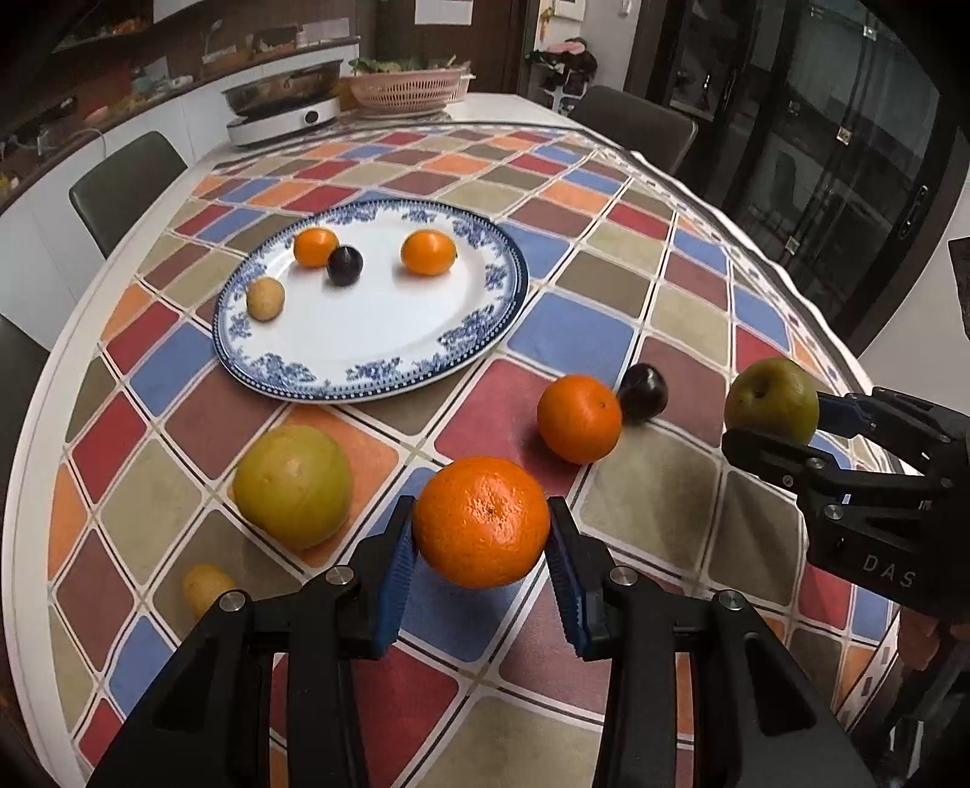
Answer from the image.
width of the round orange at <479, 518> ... 3.9 cm.
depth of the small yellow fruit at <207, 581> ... 10.8 cm.
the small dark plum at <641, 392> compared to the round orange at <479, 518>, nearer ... The round orange.
